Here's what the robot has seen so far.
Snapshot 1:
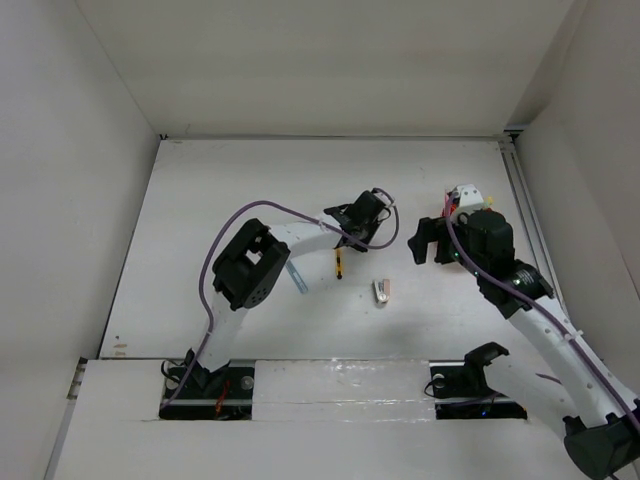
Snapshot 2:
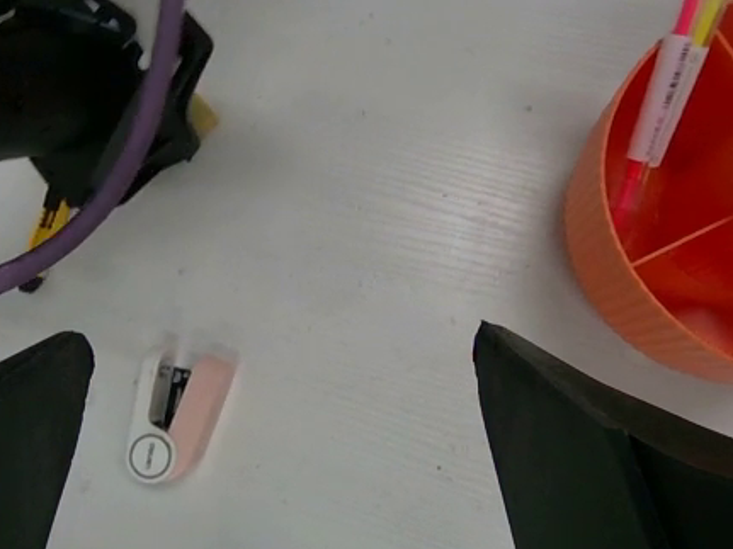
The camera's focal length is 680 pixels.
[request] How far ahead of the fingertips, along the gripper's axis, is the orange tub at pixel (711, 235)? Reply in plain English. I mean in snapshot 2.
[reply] Something like 3.4 inches.
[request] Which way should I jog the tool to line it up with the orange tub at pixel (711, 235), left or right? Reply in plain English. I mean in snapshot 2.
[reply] My answer: right.
